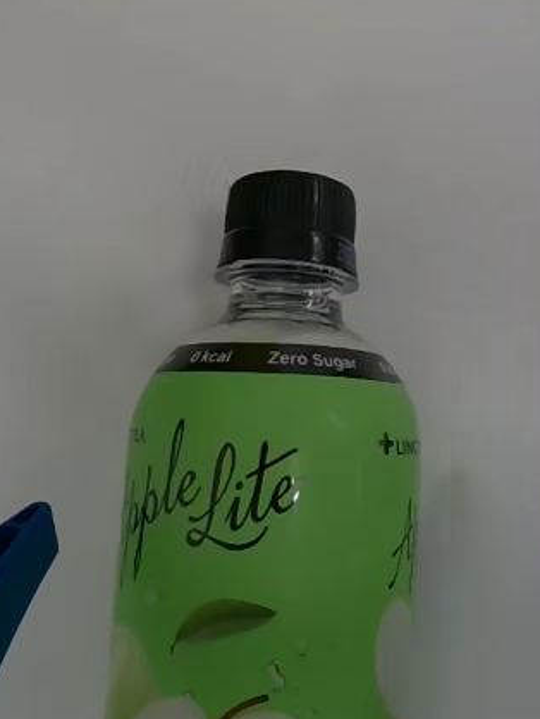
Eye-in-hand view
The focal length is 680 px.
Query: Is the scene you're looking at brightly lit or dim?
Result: Dim
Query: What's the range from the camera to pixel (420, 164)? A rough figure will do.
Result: 185 millimetres
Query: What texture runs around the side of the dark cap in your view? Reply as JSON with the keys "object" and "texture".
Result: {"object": "cap", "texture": "vertical ridges"}
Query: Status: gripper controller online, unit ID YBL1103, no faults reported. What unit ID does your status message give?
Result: YBL1103
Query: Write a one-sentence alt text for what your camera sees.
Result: A plastic drink bottle with a green wrapper and a dark cap is seen against a plain grey background.
